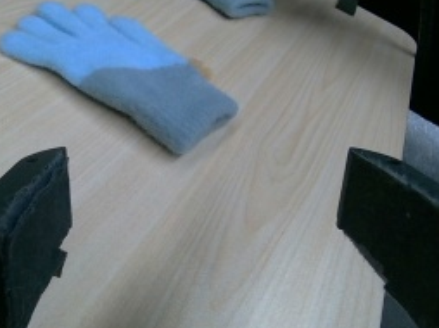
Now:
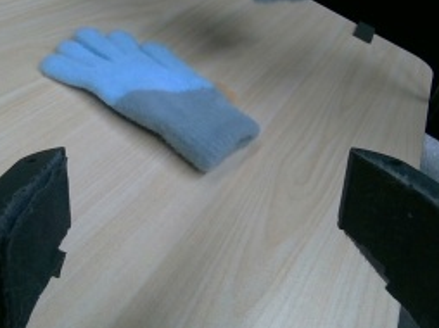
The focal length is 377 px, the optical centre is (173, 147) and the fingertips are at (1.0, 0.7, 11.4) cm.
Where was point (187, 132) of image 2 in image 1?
[159, 112]
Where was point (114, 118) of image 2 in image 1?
[81, 99]
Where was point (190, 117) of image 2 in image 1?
[163, 97]
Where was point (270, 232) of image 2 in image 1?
[250, 216]
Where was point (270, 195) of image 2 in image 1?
[250, 178]
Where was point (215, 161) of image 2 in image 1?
[190, 143]
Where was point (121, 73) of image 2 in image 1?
[88, 50]
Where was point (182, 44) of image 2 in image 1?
[156, 17]
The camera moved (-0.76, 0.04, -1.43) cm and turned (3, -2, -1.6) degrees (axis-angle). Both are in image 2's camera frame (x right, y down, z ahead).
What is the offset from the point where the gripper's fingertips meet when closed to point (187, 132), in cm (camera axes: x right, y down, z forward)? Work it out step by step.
In image 1: (159, 112)
Lens distortion: small
With the camera's turn undone = (159, 112) rotated by (-3, 2, 1.6) degrees = (173, 132)
Shift in x = 173 − 187 = -14 px
Pixels from centre = 173 − 173 = 0 px
Depth = (focal length × move right − pixels from centre × move ahead) / shift = (377 × (-0.76) − 0 × (-1.43)) / (-14) = (-286.52 − 0) / (-14) = -286.52 / (-14) = 20.5 cm
Right of the camera = (x − centre x) × depth / focal length = (187 − 173) × 20.5 / 377 = 0.8 cm
Down from the camera = (y − centre y) × depth / focal length = (132 − 147) × 20.5 / 377 = -0.8 cm
From the fingertips = (right, down, depth) − fingertips = (0.8, -0.8, 20.5) − (1.0, 0.7, 11.4) = (-0.2, -1.5, 9.1) cm
Is that point where the fingertips would close? no
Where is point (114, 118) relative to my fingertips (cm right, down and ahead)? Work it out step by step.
In image 1: (81, 99)
Lens distortion: small
With the camera's turn undone = (81, 99) rotated by (-3, 2, 1.6) degrees = (96, 117)
Shift in x = 96 − 114 = -18 px
Pixels from centre = 96 − 173 = -77 px
Depth = (focal length × move right − pixels from centre × move ahead) / shift = (377 × (-0.76) − (-77) × (-1.43)) / (-18) = (-286.52 − 110.11) / (-18) = -396.63 / (-18) = 22.0 cm
Right of the camera = (x − centre x) × depth / focal length = (114 − 173) × 22.0 / 377 = -3.4 cm
Down from the camera = (y − centre y) × depth / focal length = (118 − 147) × 22.0 / 377 = -1.7 cm
From the fingertips = (right, down, depth) − fingertips = (-3.4, -1.7, 22.0) − (1.0, 0.7, 11.4) = (-4.4, -2.4, 10.6) cm
Is that point where the fingertips would close? no
